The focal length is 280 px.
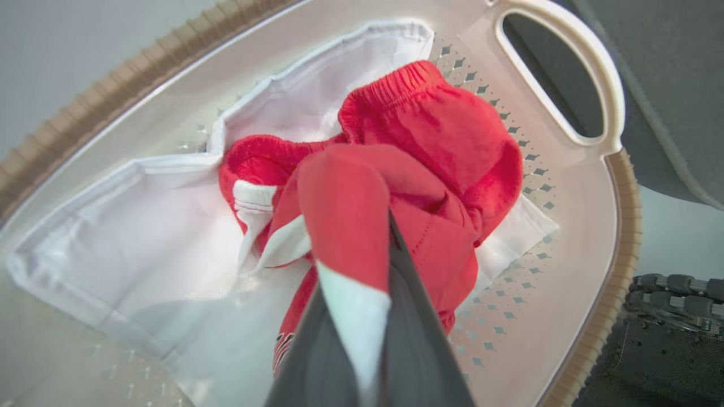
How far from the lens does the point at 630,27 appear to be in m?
0.200

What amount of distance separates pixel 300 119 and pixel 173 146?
3.25 inches

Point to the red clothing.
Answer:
[435, 130]

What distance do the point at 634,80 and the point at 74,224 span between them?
1.267 ft

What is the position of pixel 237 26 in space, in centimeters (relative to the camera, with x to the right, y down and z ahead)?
(-6.0, -9.1, 13.0)

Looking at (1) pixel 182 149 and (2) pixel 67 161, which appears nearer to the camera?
(2) pixel 67 161

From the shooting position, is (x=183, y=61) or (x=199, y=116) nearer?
(x=183, y=61)

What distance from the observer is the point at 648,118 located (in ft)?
0.748

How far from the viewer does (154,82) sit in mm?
113

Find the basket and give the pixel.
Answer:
[565, 255]

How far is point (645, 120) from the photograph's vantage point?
230 millimetres

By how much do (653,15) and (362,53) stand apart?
0.217m

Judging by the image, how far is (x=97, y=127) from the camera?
103 millimetres

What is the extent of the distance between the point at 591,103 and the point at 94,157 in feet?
1.246

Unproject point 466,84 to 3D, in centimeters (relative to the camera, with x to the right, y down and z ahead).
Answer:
(7.1, -9.0, 18.9)

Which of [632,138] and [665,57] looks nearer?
[665,57]

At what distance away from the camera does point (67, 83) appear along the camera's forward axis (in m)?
0.204

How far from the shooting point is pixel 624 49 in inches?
8.29

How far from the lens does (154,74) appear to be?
111 mm
